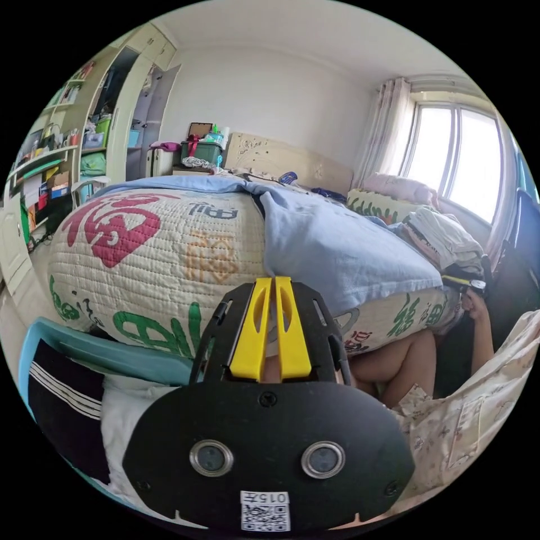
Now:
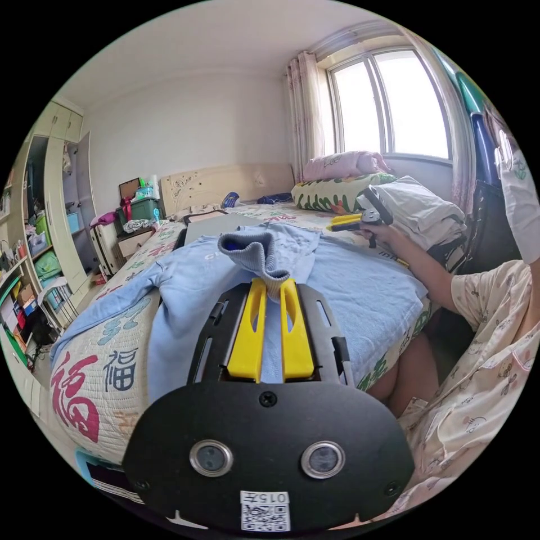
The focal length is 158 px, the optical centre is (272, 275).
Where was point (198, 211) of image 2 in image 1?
[257, 175]
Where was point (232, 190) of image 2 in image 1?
[292, 170]
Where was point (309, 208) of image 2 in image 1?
[360, 212]
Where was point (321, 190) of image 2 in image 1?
[376, 201]
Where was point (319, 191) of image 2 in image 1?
[375, 201]
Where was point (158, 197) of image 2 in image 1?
[224, 147]
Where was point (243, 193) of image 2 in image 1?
[302, 177]
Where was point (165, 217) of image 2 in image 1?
[224, 167]
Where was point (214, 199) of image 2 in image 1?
[274, 171]
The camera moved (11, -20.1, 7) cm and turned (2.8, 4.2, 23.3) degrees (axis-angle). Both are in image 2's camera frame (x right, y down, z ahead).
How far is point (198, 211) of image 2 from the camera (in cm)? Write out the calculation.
Same point in image 1: (257, 175)
Lens distortion: too large to triangulate
Depth ~ 167.7 cm
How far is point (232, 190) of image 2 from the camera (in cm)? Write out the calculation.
Same point in image 1: (292, 170)
Lens distortion: too large to triangulate
Depth ~ 199.8 cm
